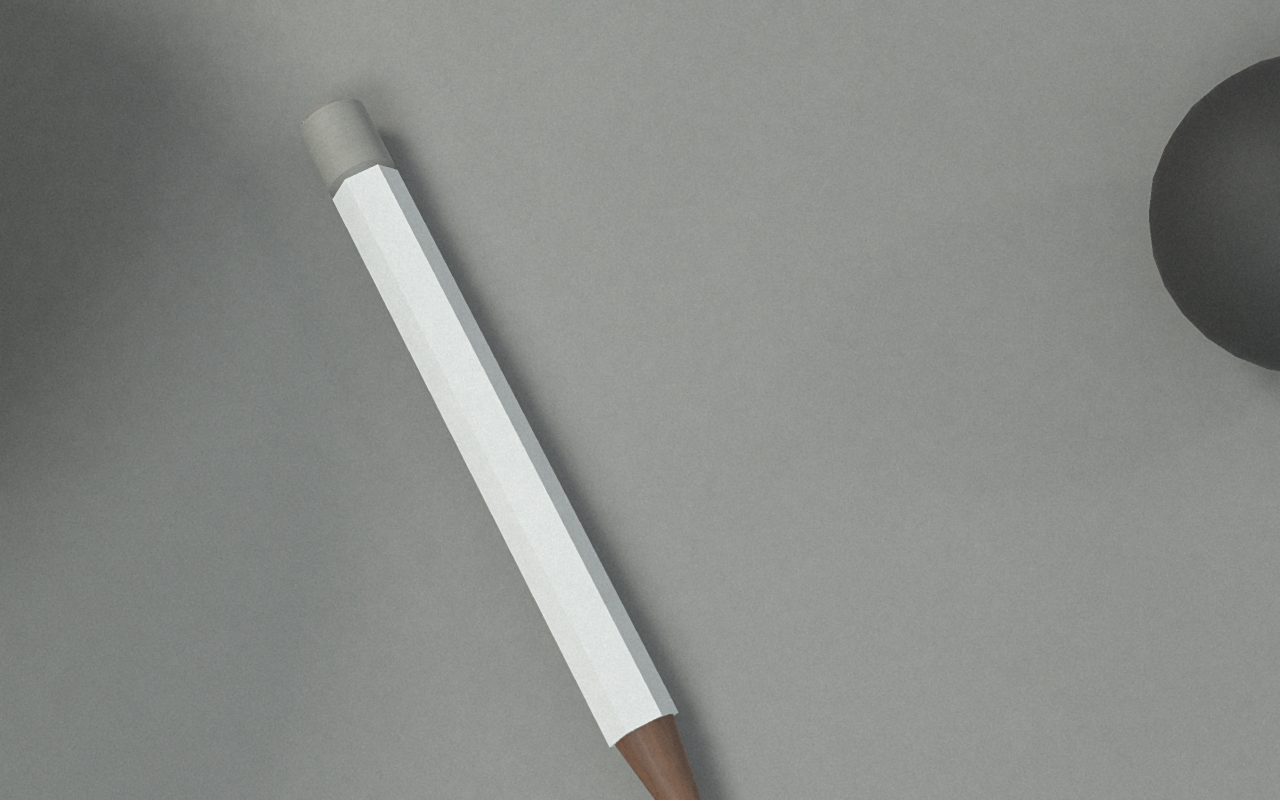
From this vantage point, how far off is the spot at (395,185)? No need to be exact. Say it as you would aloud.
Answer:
thirty-one centimetres
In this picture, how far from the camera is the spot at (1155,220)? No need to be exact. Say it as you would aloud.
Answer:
twenty-nine centimetres
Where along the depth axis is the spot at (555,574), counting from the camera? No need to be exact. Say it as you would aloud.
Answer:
twenty-nine centimetres
